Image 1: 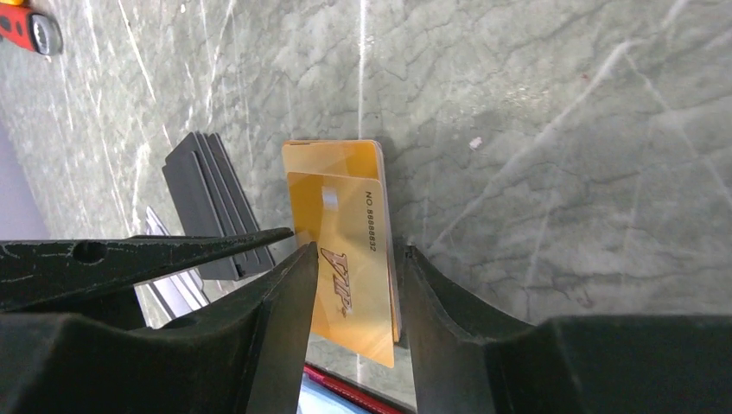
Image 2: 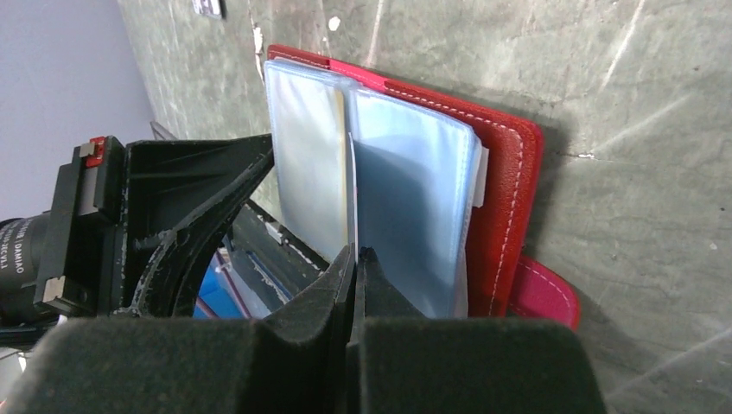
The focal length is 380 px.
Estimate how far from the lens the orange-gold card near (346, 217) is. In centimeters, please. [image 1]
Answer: around 15.7 centimeters
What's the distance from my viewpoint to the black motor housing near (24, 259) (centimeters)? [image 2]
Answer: around 16.9 centimeters
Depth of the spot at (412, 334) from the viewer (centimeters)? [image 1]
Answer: around 11.3 centimeters
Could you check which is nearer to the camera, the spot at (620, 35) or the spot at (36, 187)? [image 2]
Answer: the spot at (620, 35)
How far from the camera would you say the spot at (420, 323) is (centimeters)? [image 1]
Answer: around 9.5 centimeters
